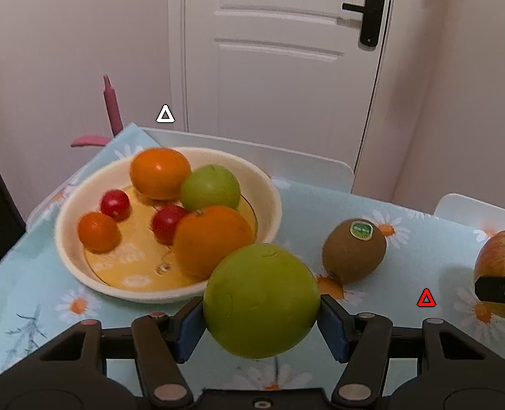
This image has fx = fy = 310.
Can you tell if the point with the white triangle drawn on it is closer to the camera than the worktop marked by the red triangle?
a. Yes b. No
b
